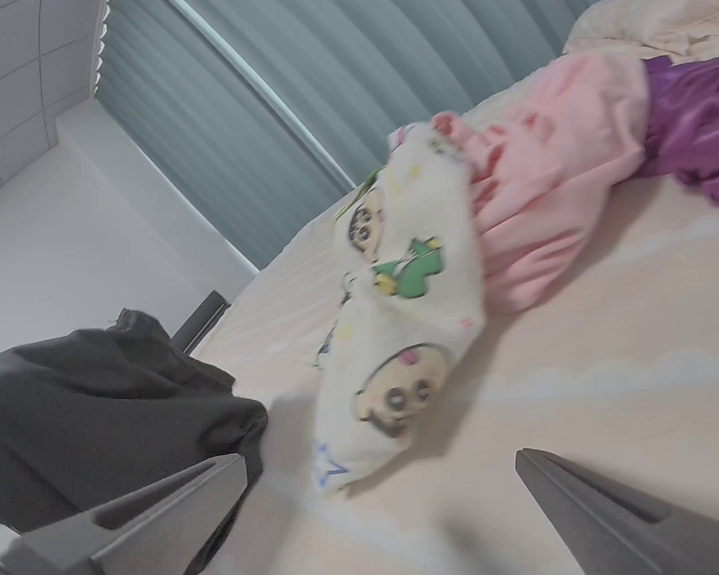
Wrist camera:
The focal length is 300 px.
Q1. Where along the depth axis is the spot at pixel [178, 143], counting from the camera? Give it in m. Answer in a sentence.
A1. The spot at pixel [178, 143] lies at roughly 2.108 metres from the camera.

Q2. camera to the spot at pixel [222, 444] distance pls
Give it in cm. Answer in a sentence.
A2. Relative to the camera, the spot at pixel [222, 444] sits at a depth of 19.0 centimetres.

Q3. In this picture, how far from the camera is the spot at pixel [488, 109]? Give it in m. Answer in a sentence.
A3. From the lens, the spot at pixel [488, 109] is about 0.673 metres away.

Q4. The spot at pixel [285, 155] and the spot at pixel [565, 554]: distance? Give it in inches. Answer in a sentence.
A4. The vector from the spot at pixel [285, 155] to the spot at pixel [565, 554] has a length of 81.8 inches.

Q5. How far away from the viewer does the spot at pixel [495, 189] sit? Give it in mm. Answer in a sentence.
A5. Relative to the camera, the spot at pixel [495, 189] sits at a depth of 154 millimetres.

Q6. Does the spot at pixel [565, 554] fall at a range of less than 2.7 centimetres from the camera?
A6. no

